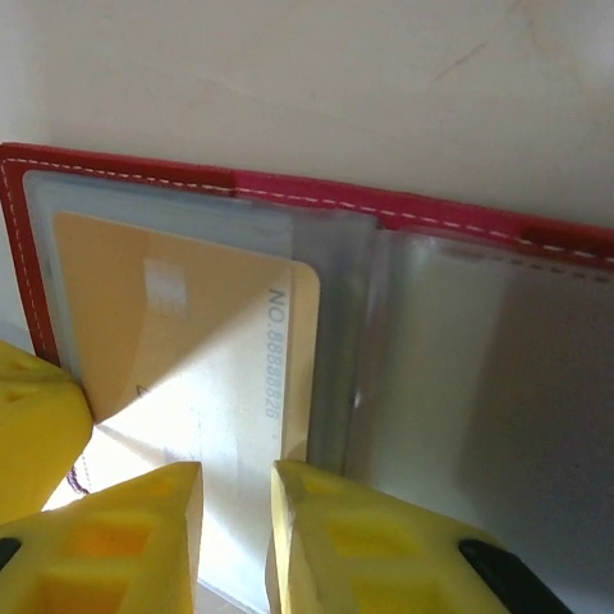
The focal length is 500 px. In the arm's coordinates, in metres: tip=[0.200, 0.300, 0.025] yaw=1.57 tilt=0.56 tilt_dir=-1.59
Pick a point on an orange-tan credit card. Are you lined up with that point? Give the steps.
Orange-tan credit card: at (186, 347)
Spot straight below the gripper: (251, 472)
Offset right in the picture ~ -0.014 m
Offset up in the picture ~ 0.023 m
Picture right, in the arm's axes = (cos(yaw), sin(yaw)) = (cos(1.57), sin(1.57)) = (0.001, 1.000)
Picture up, in the arm's axes = (-sin(yaw), cos(yaw)) = (-1.000, 0.001)
Move = offset right * picture right + offset up * picture up = -0.014 * (0.001, 1.000) + 0.023 * (-1.000, 0.001) = (-0.023, -0.014) m
Target = tip + move = (0.200, 0.300) + (-0.023, -0.014) = (0.177, 0.286) m
Distance to move = sqrt((-0.023)**2 + (-0.014)**2) = 0.027 m
Lined up (within 0.02 m)? 0.027 >= 0.02, so no
